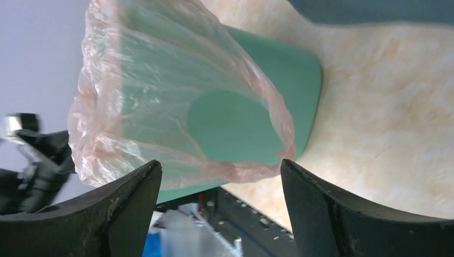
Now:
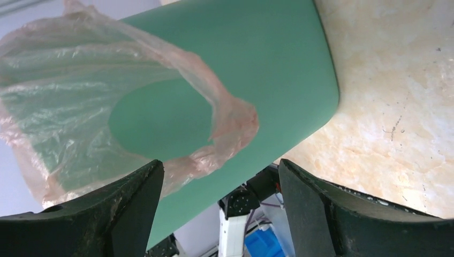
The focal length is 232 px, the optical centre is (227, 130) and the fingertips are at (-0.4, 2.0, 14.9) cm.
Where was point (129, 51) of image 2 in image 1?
[229, 60]
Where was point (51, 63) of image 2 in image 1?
[174, 34]
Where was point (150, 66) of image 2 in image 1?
[239, 81]
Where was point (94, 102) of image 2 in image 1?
[193, 81]
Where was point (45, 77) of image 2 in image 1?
[165, 41]
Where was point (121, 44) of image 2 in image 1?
[228, 53]
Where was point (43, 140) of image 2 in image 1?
[134, 85]
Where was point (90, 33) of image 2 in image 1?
[204, 30]
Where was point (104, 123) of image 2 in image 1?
[189, 100]
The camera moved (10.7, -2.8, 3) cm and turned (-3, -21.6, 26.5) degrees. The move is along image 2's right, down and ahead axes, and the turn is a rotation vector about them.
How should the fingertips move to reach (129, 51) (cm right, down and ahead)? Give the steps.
In image 1: (229, 60)
Lens distortion: small
With the camera's turn undone = (229, 60) rotated by (3, 21.6, -26.5) degrees = (280, 29)
Shift in x = 280 - 129 = 151 px
Pixels from centre = 280 - 227 = 53 px
Depth = (focal length * move right - pixels from centre * move ahead) / shift = (232 * 10.7 - 53 * 3) / 151 = (2482.4 - 159) / 151 = 2323.4 / 151 = 15.4 cm
Right of the camera = (x - centre x) * depth / focal length = (129 - 227) * 15.4 / 232 = -6.5 cm
Down from the camera = (y - centre y) * depth / focal length = (51 - 130) * 15.4 / 232 = -5.2 cm
From the fingertips = (right, down, depth) - fingertips = (-6.5, -5.2, 15.4) - (-0.4, 2.0, 14.9) = (-6.1, -7.2, 0.5) cm
Would the fingertips close on that exact spot? no
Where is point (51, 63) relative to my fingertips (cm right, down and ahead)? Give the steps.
In image 1: (174, 34)
Lens distortion: small
With the camera's turn undone = (174, 34) rotated by (3, 21.6, -26.5) degrees = (220, 38)
Shift in x = 220 - 51 = 169 px
Pixels from centre = 220 - 227 = -7 px
Depth = (focal length * move right - pixels from centre * move ahead) / shift = (232 * 10.7 - (-7) * 3) / 169 = (2482.4 - (-21)) / 169 = 2503.4 / 169 = 14.8 cm
Right of the camera ≈ -11.4 cm
Down from the camera ≈ -4.3 cm
From the fingertips = (right, down, depth) - fingertips = (-11.4, -4.3, 14.8) - (-0.4, 2.0, 14.9) = (-11.0, -6.3, -0.1) cm
Would the fingertips close on that exact spot? no
